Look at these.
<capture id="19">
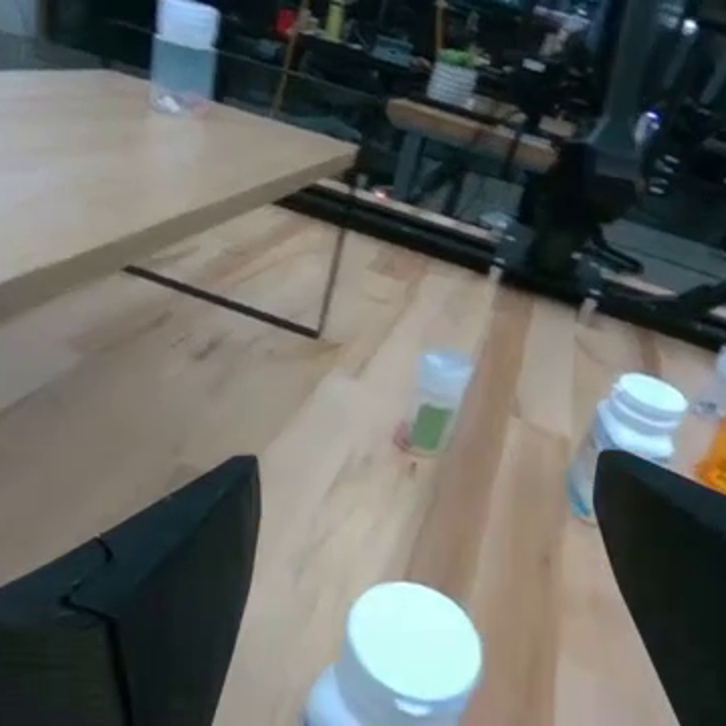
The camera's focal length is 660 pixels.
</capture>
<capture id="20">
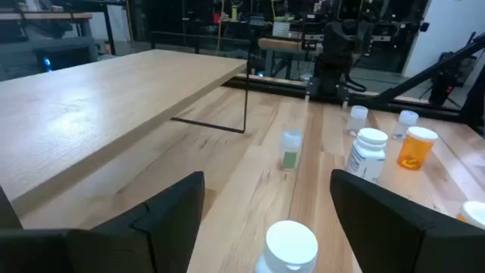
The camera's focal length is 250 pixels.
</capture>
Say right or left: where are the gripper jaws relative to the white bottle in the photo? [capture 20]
Left
